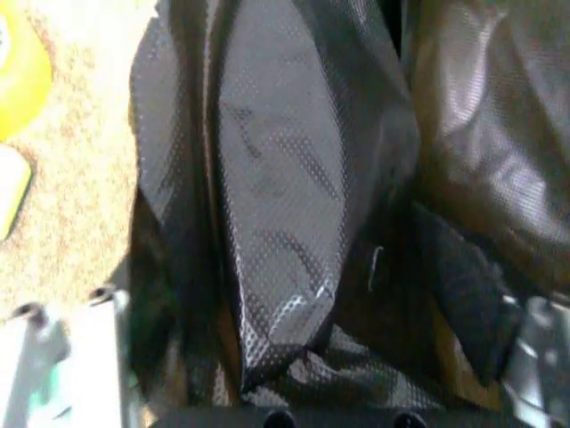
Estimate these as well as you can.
The spot at x=118, y=30 sits 14 inches from the camera.
From the spot at x=32, y=114 to the spot at x=114, y=252 it is 6 inches.
Seen from the camera, the spot at x=114, y=252 lies at a depth of 12 inches.
